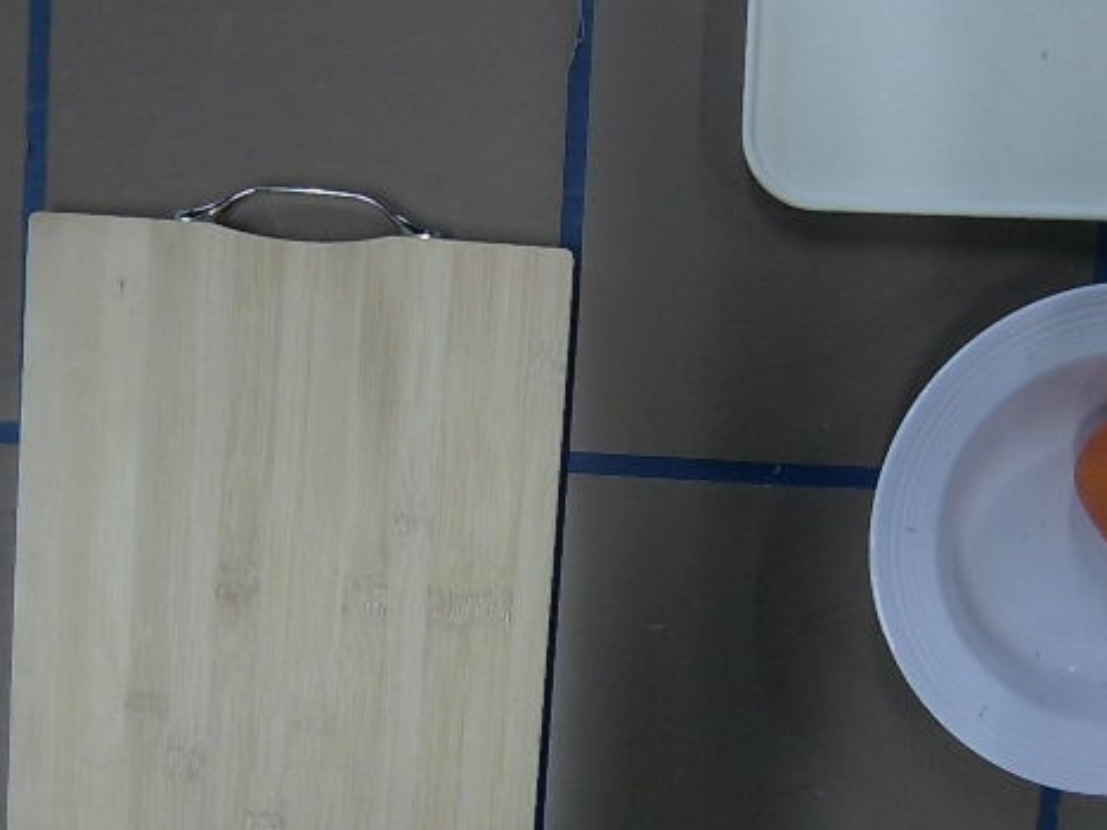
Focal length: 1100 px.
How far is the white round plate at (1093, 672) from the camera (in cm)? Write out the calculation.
Real span ≈ 21.9 cm
Edge pixels: (1085, 289), (1085, 790)
Span in the image = 790 − 289 = 501 px
Distance from the camera = focal length × real span / span in the image = 1100 × 21.9 / 501 = 48.1 cm
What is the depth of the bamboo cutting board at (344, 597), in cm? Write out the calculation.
Real span ≈ 24.3 cm
Edge pixels: (16, 575), (547, 611)
Span in the image = √((547 − 16)² + (611 − 575)²) = 532 px
Distance from the camera = focal length × real span / span in the image = 1100 × 24.3 / 532 = 50.2 cm
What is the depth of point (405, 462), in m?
0.50
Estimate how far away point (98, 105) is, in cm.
49.1
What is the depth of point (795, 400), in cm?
50.0
